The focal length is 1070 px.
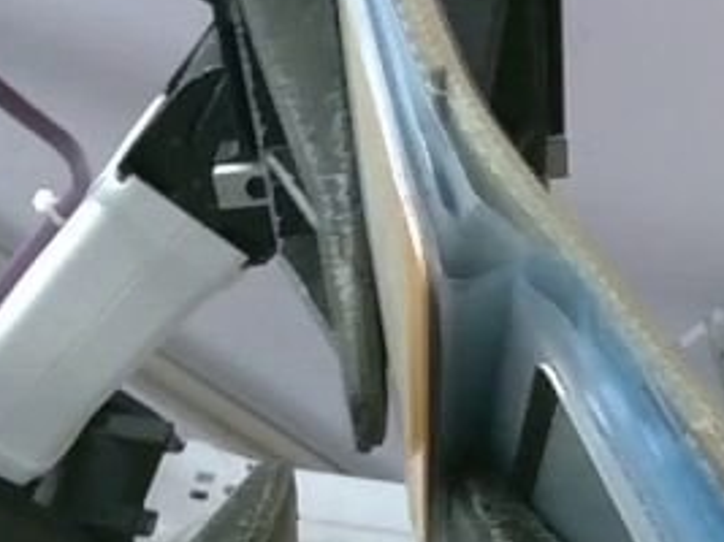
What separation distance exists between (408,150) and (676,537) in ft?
0.176

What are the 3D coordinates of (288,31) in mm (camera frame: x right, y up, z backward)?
(-13, 42, -193)

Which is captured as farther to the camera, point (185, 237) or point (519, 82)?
point (185, 237)

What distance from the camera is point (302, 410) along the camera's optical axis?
824mm

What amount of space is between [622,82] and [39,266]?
0.397 meters

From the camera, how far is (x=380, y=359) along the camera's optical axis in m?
0.181

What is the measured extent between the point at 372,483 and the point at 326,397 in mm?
343

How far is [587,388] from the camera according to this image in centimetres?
10.9

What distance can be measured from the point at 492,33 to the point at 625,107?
0.490 m

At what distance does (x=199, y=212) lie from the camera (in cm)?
34.6

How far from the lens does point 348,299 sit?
7.43 inches

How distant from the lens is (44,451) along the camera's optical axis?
432 millimetres

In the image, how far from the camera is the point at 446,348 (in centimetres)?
12.6

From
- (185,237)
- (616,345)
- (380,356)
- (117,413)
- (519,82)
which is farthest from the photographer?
(117,413)

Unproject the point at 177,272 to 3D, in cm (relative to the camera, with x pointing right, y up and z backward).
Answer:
(-6.3, -0.1, -36.6)

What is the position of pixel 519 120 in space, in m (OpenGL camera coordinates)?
(0.033, 0.031, -0.225)

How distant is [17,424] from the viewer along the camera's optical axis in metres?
0.425

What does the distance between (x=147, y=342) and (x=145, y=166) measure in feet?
0.267

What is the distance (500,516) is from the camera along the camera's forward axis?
4.49 inches

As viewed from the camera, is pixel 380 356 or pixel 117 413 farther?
pixel 117 413

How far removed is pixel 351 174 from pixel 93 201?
0.630ft

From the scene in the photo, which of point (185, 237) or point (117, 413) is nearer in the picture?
point (185, 237)

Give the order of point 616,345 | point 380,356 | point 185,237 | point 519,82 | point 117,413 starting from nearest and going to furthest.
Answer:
point 616,345, point 380,356, point 519,82, point 185,237, point 117,413
